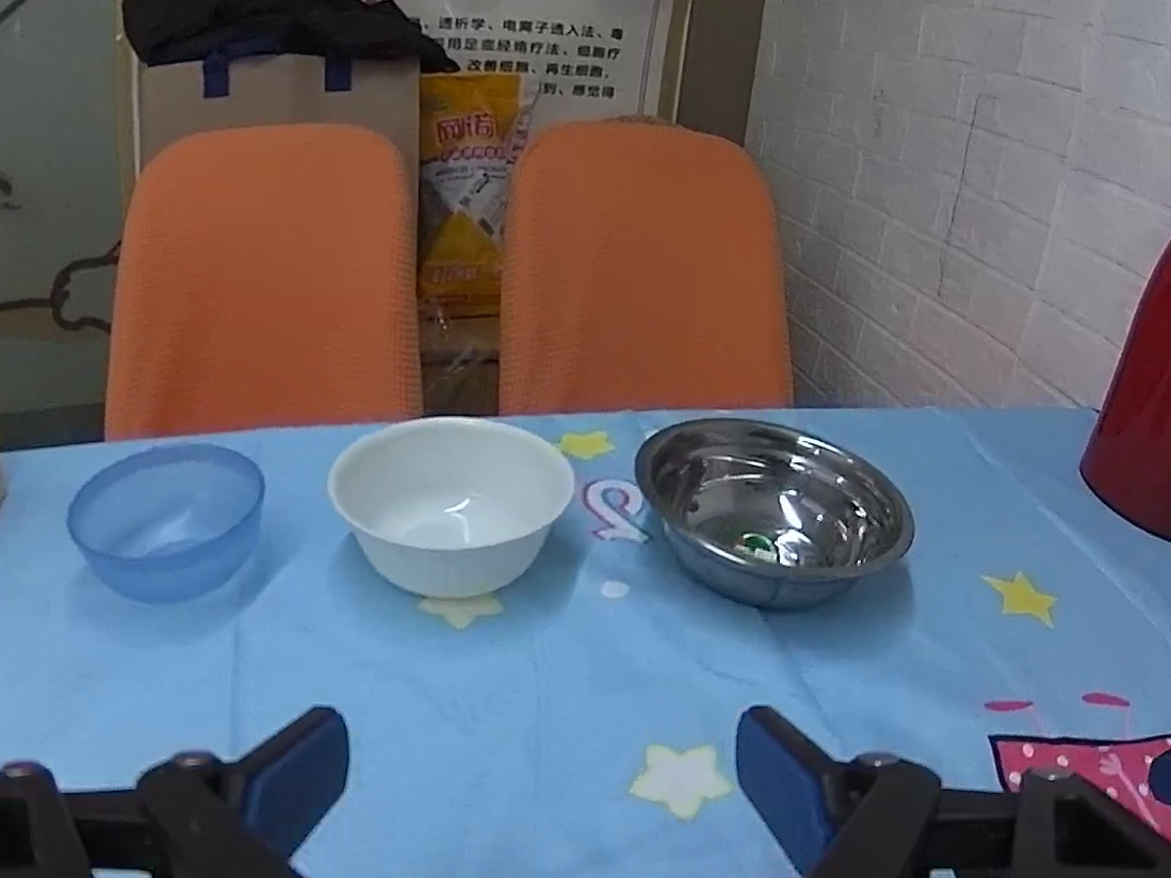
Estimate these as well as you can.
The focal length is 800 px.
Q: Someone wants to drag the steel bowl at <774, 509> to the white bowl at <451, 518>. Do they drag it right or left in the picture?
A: Left
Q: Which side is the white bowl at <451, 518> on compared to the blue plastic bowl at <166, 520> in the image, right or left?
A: Right
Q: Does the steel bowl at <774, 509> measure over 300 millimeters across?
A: No
